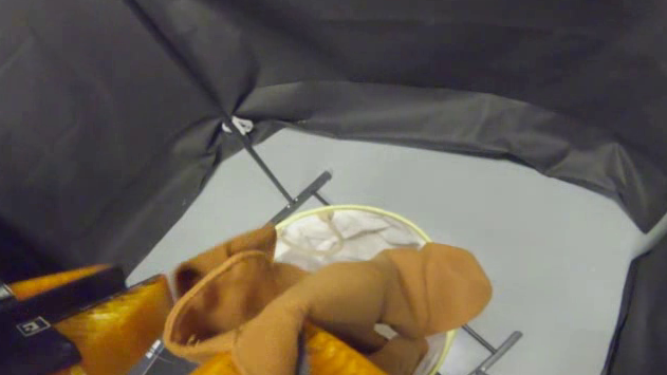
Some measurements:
What's the camera's distance to pixel (106, 204)? Round it. about 106 cm
Checking: how far is pixel (411, 37) from my camera right now? Round it. about 68 cm
How far is pixel (93, 104) from me, looking through this camera? Round it. about 83 cm
Of the two, pixel (444, 232) and pixel (382, 142), which is closest to the camera? pixel (444, 232)
